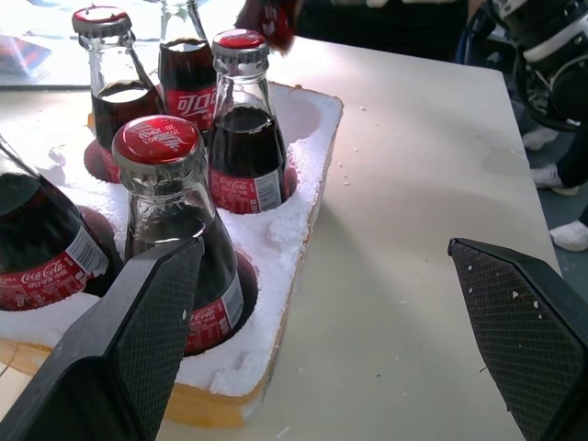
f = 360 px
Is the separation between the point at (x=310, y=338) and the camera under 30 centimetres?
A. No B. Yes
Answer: B
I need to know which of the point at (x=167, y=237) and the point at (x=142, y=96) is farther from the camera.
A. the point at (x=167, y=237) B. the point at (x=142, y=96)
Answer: B
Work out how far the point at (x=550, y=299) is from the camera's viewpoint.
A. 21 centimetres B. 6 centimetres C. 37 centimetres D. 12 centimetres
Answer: B
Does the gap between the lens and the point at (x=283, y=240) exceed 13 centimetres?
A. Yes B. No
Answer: A
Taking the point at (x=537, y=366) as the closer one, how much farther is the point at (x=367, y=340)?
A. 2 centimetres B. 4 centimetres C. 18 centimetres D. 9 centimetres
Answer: C
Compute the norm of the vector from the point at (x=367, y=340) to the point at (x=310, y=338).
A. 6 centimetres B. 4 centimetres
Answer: B
